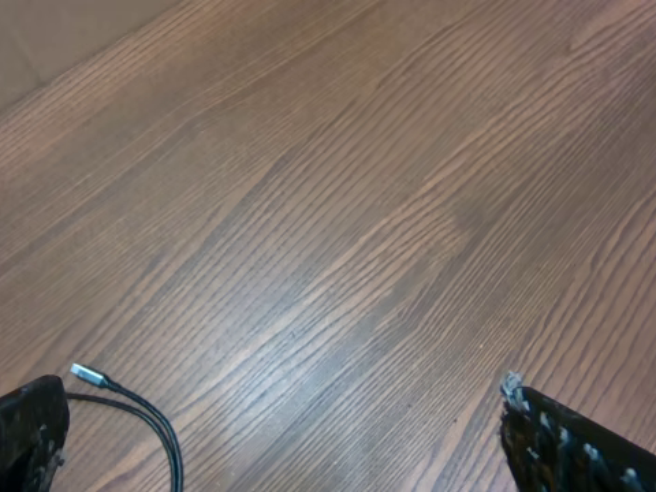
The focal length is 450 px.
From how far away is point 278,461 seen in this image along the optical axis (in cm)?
34.5

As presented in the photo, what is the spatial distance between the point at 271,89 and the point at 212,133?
8.6 centimetres

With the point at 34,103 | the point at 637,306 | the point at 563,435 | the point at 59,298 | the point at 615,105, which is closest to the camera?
the point at 563,435

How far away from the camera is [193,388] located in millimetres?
360

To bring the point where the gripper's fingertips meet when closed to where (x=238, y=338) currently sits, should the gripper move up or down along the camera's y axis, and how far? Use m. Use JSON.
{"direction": "down", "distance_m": 0.046}

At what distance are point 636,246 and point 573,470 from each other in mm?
453

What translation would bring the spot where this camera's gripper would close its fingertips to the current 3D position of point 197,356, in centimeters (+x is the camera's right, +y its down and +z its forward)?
(-10.3, 6.0, 27.6)

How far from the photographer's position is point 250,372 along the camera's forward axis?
1.212 feet

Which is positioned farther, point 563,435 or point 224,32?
point 224,32

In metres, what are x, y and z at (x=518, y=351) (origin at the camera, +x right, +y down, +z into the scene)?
(0.164, 0.092, 0.397)

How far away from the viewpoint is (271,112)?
1.575 feet

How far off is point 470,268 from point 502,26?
0.33 metres

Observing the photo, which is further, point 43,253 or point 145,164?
point 145,164

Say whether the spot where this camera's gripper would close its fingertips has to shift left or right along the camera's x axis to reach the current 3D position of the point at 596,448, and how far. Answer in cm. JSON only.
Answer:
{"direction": "right", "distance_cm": 5.0}

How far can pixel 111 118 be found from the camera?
46.2cm

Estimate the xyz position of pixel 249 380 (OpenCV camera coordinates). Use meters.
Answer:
(-0.066, 0.112, 0.367)

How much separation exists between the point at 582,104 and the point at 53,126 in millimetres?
582

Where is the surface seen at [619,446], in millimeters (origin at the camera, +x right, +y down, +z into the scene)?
(44, 30, 71)

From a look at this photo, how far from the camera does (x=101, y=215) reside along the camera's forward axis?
1.362 ft

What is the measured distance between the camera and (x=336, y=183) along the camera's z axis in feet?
1.48

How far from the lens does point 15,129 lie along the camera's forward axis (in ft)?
1.47

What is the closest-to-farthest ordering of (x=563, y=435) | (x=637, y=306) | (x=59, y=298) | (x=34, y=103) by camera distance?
(x=563, y=435) → (x=59, y=298) → (x=637, y=306) → (x=34, y=103)

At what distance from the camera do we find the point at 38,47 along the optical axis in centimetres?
44.4

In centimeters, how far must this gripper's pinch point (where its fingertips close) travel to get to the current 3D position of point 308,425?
28.5

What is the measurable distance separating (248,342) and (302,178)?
6.78 inches

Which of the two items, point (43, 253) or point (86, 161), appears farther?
point (86, 161)

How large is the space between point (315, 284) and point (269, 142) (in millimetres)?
163
